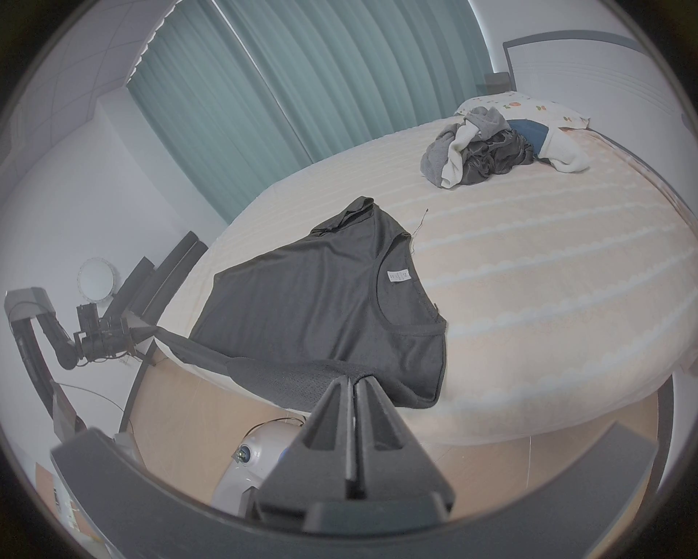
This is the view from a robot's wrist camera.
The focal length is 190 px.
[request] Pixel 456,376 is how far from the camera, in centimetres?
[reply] 16 cm
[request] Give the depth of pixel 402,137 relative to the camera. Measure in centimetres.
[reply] 88 cm
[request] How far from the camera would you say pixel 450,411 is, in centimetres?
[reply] 15 cm
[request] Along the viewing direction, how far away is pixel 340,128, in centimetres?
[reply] 132 cm
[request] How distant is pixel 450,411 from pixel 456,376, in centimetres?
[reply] 3 cm
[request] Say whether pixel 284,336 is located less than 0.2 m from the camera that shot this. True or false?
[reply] false
